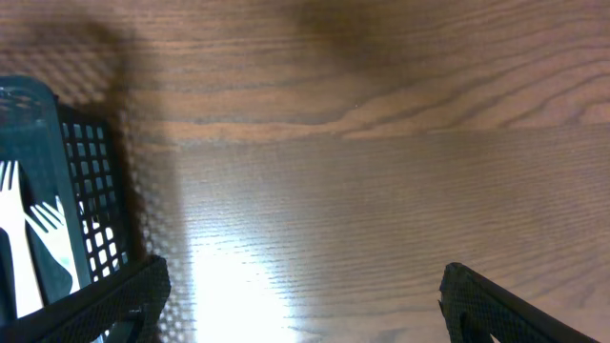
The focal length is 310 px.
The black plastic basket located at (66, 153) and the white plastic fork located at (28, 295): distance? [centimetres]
16.2 cm
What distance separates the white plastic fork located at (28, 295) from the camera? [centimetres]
25.1 cm
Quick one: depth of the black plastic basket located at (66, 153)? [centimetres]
17.6 cm
